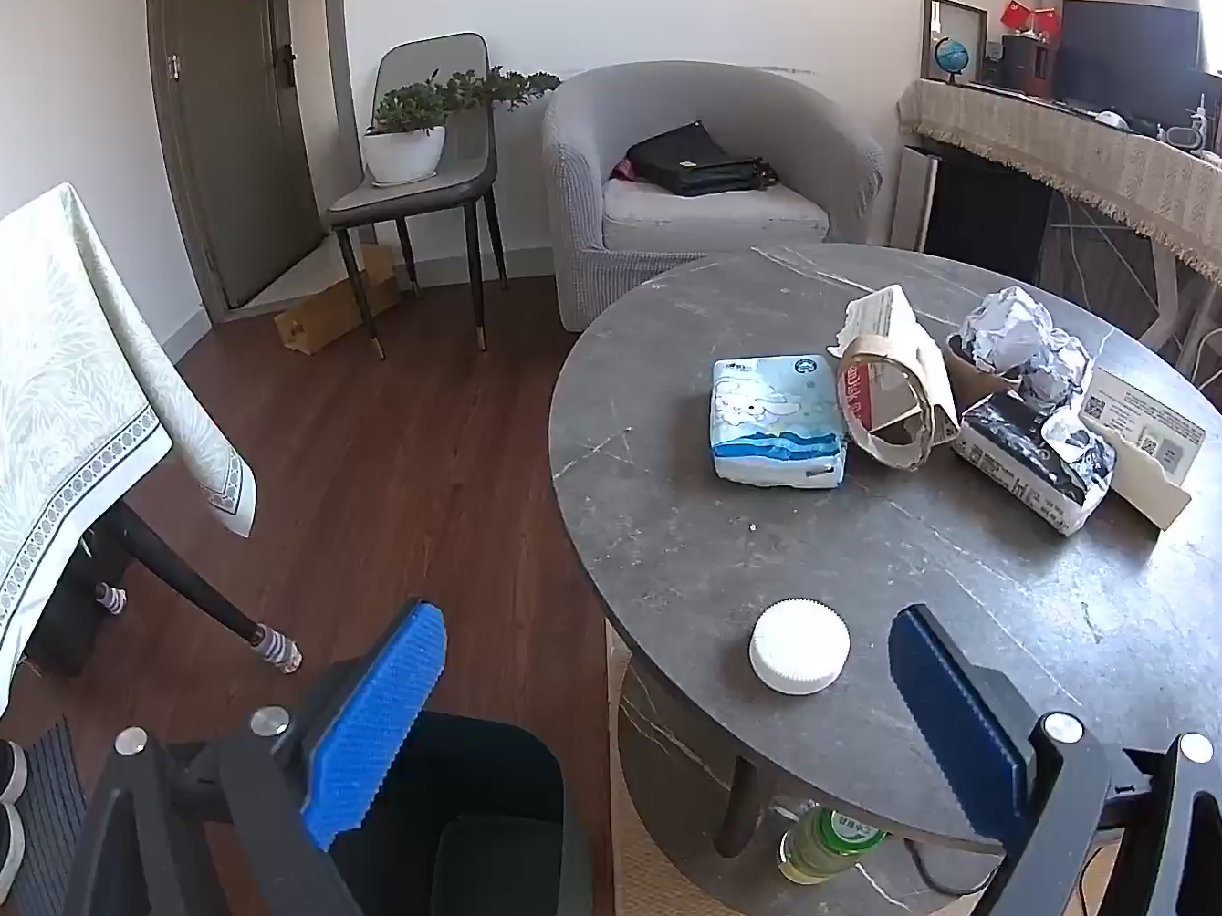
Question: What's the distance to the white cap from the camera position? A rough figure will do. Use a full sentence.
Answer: Measured from the camera, the white cap is 163 mm away.

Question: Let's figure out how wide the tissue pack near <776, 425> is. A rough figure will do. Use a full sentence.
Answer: The tissue pack near <776, 425> is approximately 57 mm in width.

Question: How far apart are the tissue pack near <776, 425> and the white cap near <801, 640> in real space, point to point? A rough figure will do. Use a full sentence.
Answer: The Euclidean distance from the tissue pack near <776, 425> to the white cap near <801, 640> measures 96 mm.

